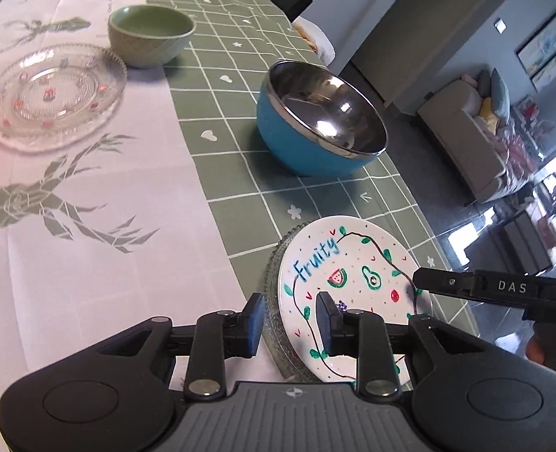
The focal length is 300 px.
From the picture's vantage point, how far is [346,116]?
29.7 cm

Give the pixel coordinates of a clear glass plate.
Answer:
(272, 281)

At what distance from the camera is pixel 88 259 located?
167 millimetres

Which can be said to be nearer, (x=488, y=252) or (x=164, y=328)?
(x=164, y=328)

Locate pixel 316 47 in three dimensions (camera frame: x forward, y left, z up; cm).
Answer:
(92.6, -13.0, 63.3)

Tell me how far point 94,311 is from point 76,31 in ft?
1.173

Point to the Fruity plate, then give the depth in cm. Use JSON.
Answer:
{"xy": [348, 277], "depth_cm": 22.9}

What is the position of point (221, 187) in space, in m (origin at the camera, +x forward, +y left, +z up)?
(0.242, 0.046, 0.032)

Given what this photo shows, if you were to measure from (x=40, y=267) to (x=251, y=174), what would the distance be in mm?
189

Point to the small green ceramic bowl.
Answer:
(150, 35)

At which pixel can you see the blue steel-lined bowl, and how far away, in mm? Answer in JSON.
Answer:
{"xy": [316, 118], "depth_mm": 290}

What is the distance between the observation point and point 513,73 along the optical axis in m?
2.166

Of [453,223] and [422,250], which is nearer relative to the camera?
[422,250]

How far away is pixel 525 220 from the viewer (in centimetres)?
201.9

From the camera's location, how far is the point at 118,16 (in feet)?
0.770

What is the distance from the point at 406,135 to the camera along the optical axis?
2.230 metres

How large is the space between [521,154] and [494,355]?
3.625 meters

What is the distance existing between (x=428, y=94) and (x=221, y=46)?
2453mm

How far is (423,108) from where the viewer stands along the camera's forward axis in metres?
2.284

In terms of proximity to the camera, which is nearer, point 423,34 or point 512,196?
point 423,34

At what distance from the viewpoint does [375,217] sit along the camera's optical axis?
0.310m
